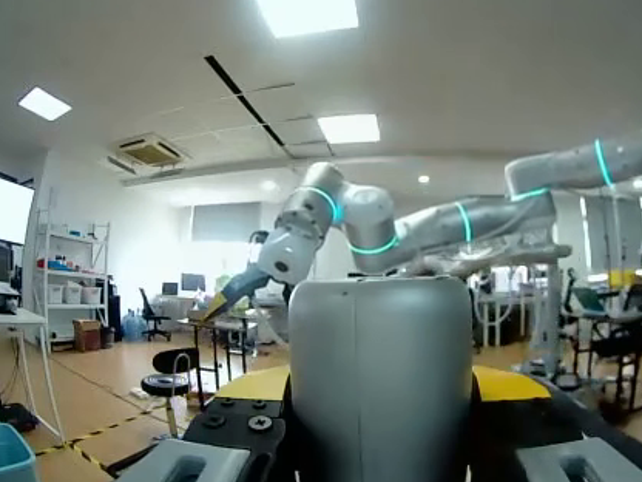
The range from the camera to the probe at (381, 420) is 7.1 cm.
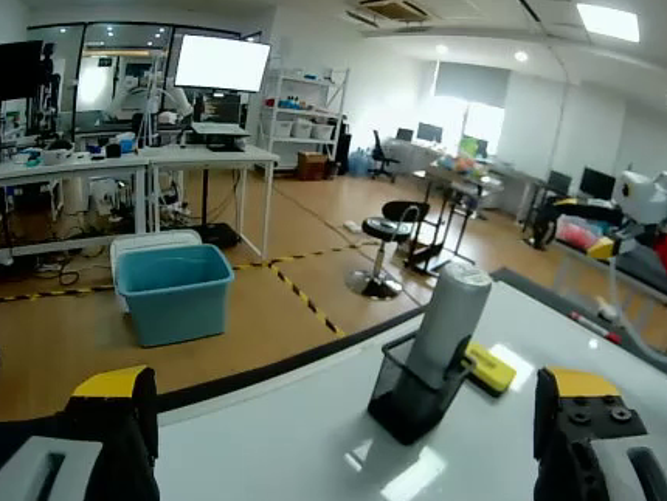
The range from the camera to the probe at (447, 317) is 26.8 cm.
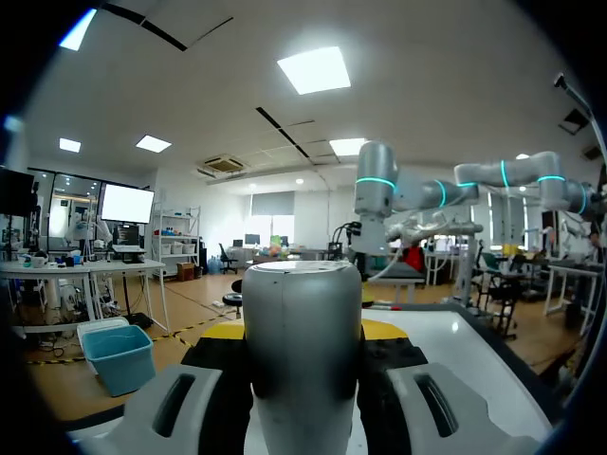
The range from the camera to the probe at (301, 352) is 6.6 cm.
